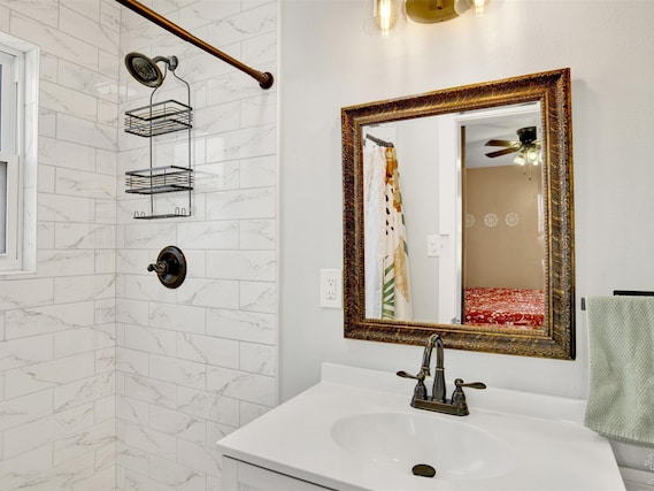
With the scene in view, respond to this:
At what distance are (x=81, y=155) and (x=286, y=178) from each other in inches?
38.9

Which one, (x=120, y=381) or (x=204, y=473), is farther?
(x=120, y=381)

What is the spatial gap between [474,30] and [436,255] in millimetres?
666

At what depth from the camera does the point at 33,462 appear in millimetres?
1666

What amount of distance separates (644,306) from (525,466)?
460 mm

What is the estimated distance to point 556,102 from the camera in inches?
42.3

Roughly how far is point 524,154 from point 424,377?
2.22 feet

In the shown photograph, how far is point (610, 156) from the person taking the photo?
1.03 m

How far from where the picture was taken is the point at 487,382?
1.17 meters

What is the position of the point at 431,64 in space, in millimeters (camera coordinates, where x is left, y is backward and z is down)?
(-319, -1253, -549)

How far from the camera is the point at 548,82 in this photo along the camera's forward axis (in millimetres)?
1083

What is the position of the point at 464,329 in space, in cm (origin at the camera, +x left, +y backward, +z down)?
(-40, -119, 24)

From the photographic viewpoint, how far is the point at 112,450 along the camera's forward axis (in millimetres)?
1950

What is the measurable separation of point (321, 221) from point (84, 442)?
1451 millimetres

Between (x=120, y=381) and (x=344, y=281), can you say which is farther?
(x=120, y=381)

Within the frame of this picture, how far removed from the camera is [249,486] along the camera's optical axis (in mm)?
952

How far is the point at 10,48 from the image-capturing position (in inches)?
65.9

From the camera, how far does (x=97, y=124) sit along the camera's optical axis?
1.90 meters

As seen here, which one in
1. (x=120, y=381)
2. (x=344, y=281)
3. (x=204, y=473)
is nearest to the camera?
(x=344, y=281)

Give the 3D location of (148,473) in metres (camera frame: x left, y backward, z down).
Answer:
(0.77, -1.84, 0.99)

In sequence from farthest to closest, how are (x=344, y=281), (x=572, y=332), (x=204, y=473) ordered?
(x=204, y=473), (x=344, y=281), (x=572, y=332)

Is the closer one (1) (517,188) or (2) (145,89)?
(1) (517,188)

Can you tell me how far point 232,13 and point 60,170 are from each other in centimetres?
95
